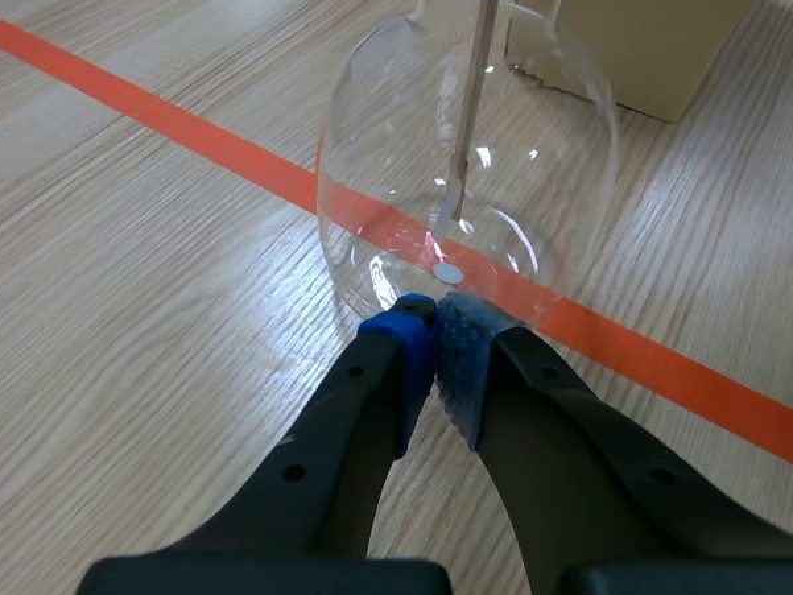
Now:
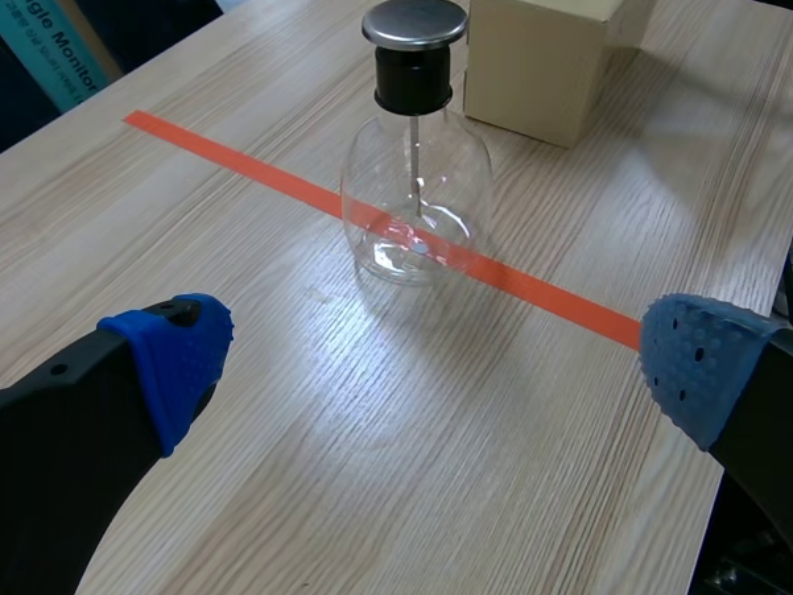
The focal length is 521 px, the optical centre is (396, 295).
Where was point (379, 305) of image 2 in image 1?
hidden
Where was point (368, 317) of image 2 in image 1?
hidden
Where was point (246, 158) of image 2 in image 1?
[163, 105]
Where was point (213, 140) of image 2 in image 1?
[114, 73]
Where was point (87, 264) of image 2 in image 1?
out of view
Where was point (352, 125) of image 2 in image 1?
[337, 65]
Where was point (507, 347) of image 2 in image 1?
hidden
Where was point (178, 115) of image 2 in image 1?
[65, 32]
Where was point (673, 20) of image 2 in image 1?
out of view
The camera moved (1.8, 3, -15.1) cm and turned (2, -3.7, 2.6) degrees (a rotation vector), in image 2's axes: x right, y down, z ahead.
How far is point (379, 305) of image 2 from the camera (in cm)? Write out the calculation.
In image 1: hidden, so can't triangulate
Estimated depth: about 32.8 cm
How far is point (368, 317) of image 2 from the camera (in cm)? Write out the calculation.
In image 1: hidden, so can't triangulate
Estimated depth: about 32.4 cm
